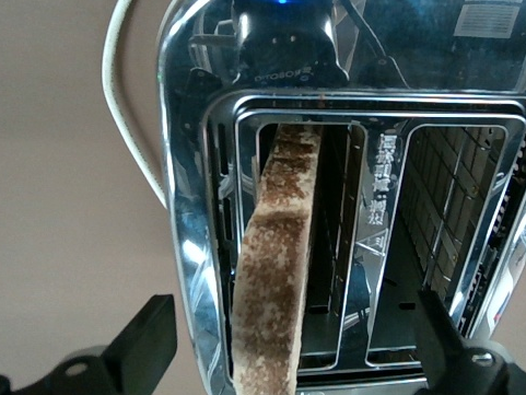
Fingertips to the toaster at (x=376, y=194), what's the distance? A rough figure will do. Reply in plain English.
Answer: Measured at the fingertips, my distance to the toaster at (x=376, y=194) is 2 inches.
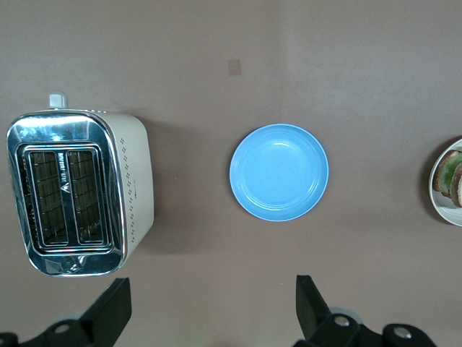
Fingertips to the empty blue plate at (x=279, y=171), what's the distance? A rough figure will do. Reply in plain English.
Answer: Measured at the fingertips, my distance to the empty blue plate is 17 inches.
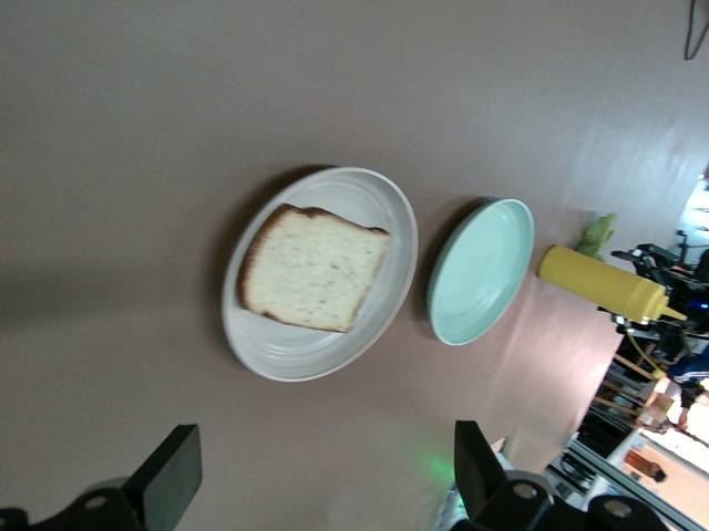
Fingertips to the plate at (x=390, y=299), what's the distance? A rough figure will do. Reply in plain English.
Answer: Measured at the fingertips, my distance to the plate at (x=390, y=299) is 11 inches.
